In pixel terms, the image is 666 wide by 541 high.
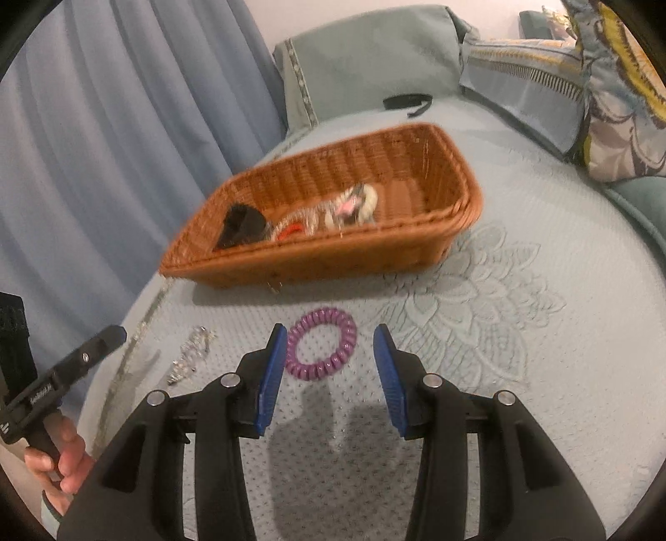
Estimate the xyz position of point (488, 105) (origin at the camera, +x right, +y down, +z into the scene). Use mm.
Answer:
(454, -482, 529)

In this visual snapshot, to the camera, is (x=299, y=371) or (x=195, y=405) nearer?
(x=195, y=405)

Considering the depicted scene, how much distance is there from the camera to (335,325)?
17.7cm

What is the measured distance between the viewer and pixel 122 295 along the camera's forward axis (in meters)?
0.413

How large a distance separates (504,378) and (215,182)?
804 mm

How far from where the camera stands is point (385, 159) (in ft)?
0.870

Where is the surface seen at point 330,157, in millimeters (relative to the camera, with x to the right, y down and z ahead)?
(-2, -133, 282)

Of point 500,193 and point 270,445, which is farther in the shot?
point 500,193

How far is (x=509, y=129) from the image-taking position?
375 mm

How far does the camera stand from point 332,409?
134mm

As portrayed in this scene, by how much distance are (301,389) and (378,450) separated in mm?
63

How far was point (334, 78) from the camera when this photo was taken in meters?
0.825

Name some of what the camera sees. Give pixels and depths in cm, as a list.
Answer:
- purple coil (323,343): 17.0 cm

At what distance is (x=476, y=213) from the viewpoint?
0.118 m

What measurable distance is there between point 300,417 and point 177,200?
0.648 meters

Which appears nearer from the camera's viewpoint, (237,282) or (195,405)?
(195,405)

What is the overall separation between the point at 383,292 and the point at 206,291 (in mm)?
201

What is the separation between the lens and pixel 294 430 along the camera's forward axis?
13.1cm
